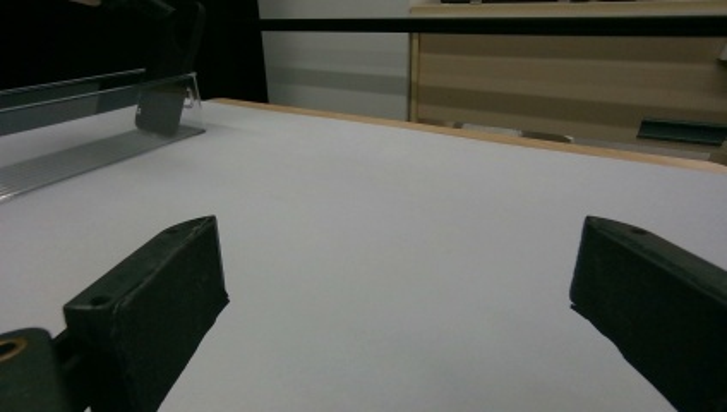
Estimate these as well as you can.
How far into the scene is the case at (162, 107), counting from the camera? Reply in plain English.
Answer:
I'd estimate 42.5 cm.
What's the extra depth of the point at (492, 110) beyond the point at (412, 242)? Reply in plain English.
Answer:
Estimated 115.7 cm.
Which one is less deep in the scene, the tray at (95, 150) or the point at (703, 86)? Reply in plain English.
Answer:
The tray at (95, 150) is the nearer one.
